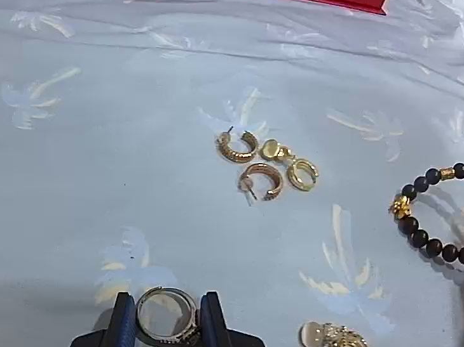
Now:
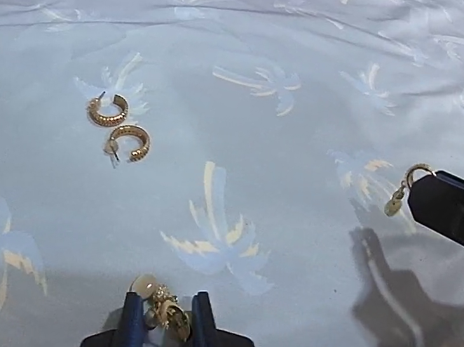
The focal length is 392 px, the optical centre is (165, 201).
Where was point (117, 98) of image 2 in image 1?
[246, 135]
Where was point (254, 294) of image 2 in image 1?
[381, 333]
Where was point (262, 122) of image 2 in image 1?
[376, 167]
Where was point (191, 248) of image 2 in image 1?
[326, 289]
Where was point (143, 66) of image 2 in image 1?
[263, 103]
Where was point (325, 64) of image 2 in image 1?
[420, 110]
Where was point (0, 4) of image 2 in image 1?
[104, 23]
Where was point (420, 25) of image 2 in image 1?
out of view
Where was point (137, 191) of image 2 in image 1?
[274, 231]
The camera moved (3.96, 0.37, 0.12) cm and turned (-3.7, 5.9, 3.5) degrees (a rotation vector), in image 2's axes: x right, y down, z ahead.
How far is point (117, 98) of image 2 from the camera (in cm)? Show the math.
Same point in image 1: (246, 135)
Lens distortion: small
With the camera's turn undone = (246, 135) rotated by (3.7, -5.9, -3.5) degrees = (201, 106)
Disparity in x = 201 - 117 = 84 px
Pixels from centre = 201 - 165 = 36 px
Depth = (focal length * move right - pixels from centre * move ahead) / disparity = (392 * 3.96 - 36 * 0.12) / 84 = (1552.32 - 4.32) / 84 = 1548 / 84 = 18.4 cm
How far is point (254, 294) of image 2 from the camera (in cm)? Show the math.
Same point in image 1: (381, 333)
Lens distortion: too large to triangulate
Estimated depth ~ 13.7 cm
